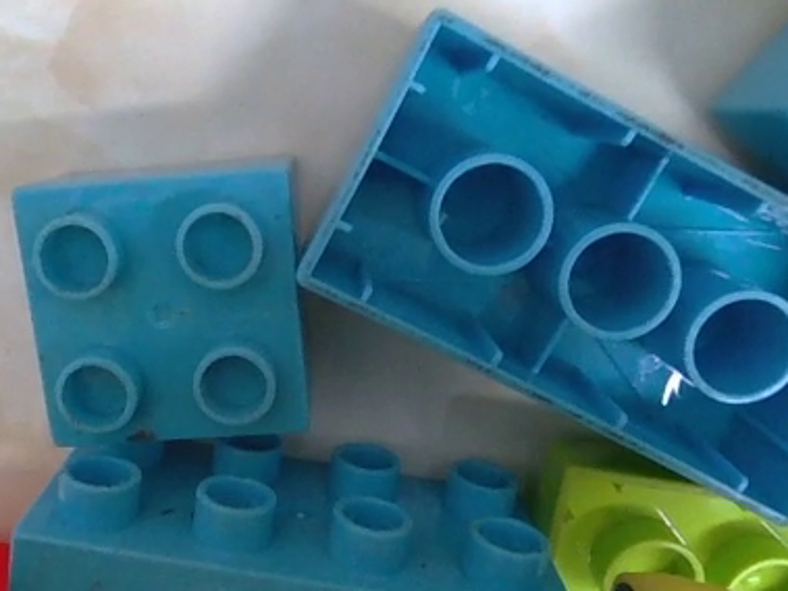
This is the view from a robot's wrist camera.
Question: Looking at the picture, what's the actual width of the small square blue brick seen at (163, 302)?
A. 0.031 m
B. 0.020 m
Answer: A.

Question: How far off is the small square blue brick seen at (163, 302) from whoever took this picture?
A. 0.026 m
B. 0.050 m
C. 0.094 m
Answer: C.

